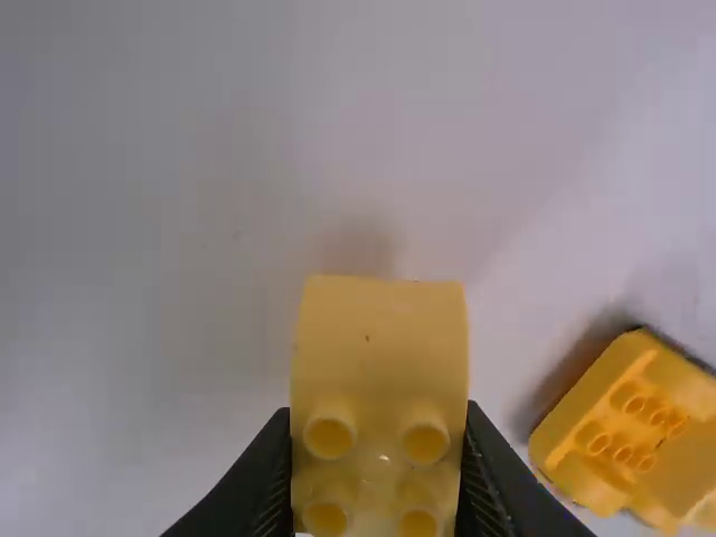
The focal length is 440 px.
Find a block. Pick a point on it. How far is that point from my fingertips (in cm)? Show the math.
Where the fingertips would meet: at (369, 431), depth ~ 9.5 cm
Block: at (378, 368), depth ~ 8.0 cm
Forward = object depth - fingertip depth = 8.0 - 9.5 = -1.5 cm
Right of the fingertips ~ 0.2 cm
Down from the fingertips ~ -1.7 cm
Distance = sqrt(forward**2 + right**2 + down**2) = sqrt((-1.5)**2 + 0.2**2 + (-1.7)**2) = 2.3 cm
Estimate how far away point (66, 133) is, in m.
0.08
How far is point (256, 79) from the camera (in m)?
0.08
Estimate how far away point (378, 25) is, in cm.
8.7
